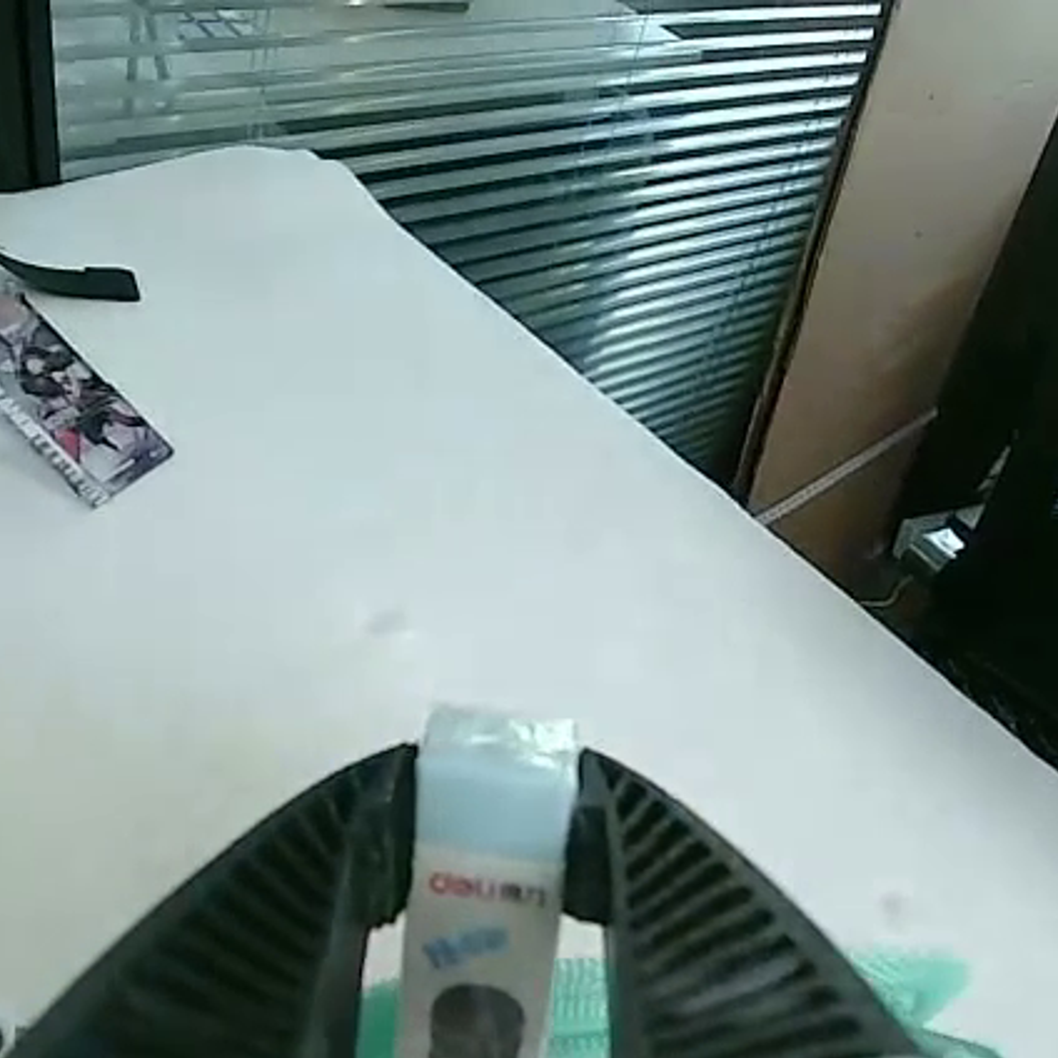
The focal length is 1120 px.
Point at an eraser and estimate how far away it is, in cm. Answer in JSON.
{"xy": [482, 971], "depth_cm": 13.8}
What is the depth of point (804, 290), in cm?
121.1
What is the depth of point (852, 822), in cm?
46.4
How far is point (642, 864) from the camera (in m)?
0.115
